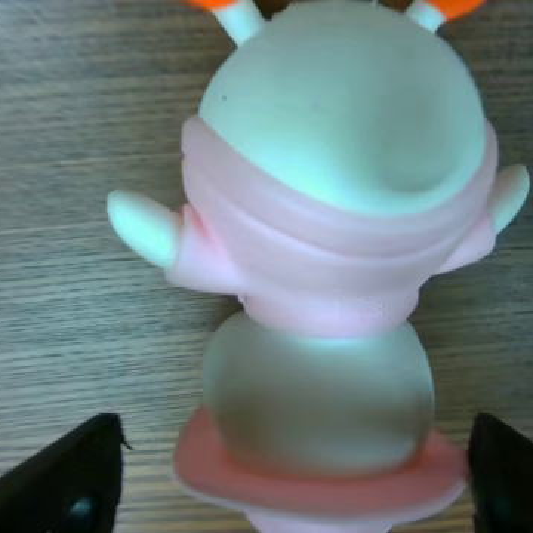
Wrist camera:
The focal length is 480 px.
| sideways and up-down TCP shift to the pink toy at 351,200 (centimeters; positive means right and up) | 1, 5 |
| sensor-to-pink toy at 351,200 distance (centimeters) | 7 |
